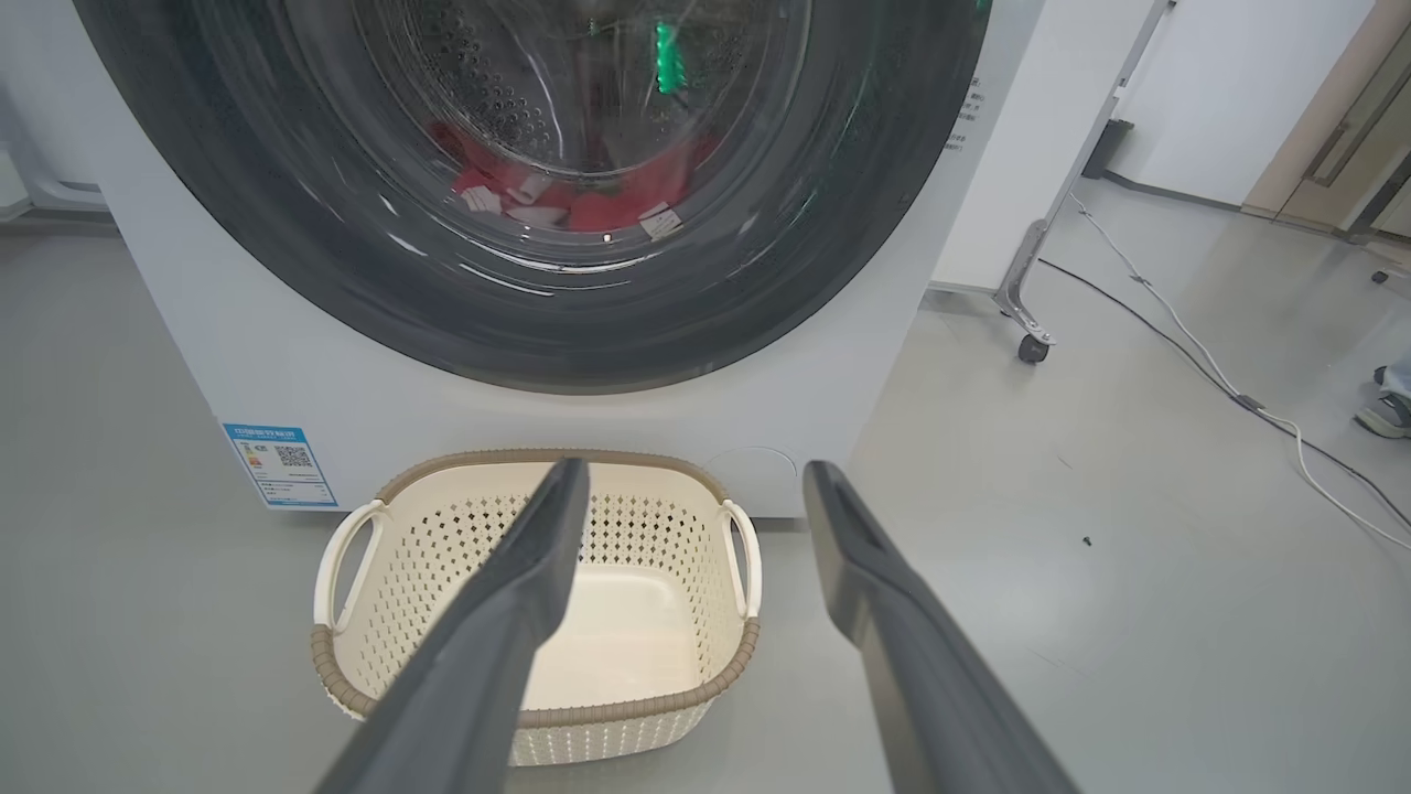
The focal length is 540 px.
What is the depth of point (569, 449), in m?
0.473
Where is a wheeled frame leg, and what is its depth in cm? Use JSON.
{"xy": [1036, 343], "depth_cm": 103.8}
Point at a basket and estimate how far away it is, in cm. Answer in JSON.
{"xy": [648, 648], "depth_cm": 49.7}
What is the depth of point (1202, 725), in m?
0.522
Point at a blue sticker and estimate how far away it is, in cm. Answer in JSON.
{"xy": [271, 448], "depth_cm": 46.7}
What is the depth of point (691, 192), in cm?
39.1
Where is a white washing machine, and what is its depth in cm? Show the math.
Location: (556, 222)
Endpoints: (136, 258), (936, 258)
Apparent span = 936 - 136 = 800 px
Real span ≈ 57.5 cm
Distance = focal length * real span / apparent span = 540 * 57.5 / 800 = 38.8 cm
